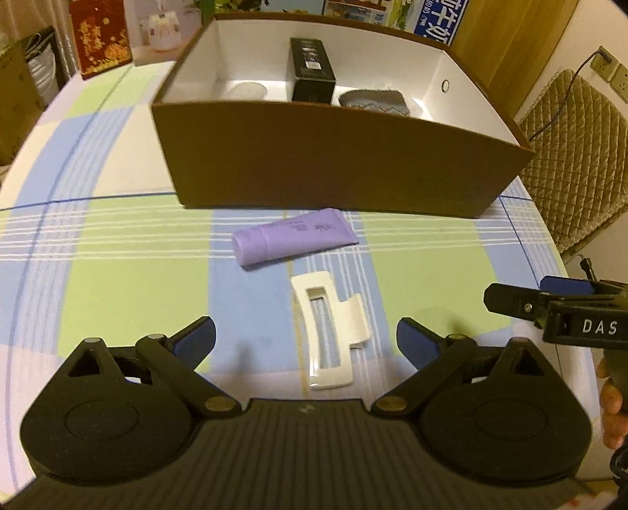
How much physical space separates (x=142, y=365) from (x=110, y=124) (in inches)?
15.21

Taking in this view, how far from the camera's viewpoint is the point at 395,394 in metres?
0.063

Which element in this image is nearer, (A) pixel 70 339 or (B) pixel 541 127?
(A) pixel 70 339

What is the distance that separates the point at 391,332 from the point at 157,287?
20.4 centimetres

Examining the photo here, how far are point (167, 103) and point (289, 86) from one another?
0.633 feet

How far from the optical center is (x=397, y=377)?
0.214m

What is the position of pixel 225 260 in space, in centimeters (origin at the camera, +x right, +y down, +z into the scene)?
(-7.1, 1.0, 24.9)

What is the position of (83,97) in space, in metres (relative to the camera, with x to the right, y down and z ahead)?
(-0.387, -0.263, 0.343)

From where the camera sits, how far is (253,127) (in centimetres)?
19.3

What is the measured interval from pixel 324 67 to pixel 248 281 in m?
0.248

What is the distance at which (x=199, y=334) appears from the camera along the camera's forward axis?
0.115 meters

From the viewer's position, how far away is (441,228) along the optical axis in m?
0.299

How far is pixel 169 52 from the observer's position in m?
0.393

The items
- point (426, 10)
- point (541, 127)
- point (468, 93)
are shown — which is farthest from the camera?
point (541, 127)

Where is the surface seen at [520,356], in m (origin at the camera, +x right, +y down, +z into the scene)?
(0.069, 0.035, 0.071)

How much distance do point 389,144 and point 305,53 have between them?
0.620 ft

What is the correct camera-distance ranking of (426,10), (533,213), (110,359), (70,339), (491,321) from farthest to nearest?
(426,10), (533,213), (491,321), (70,339), (110,359)

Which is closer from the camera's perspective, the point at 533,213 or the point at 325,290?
the point at 325,290

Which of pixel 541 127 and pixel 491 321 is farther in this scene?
pixel 541 127

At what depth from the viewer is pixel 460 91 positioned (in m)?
0.321

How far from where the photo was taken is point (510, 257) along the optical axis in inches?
11.61

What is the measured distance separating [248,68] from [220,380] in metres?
0.403

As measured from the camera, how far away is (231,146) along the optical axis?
20.7 cm
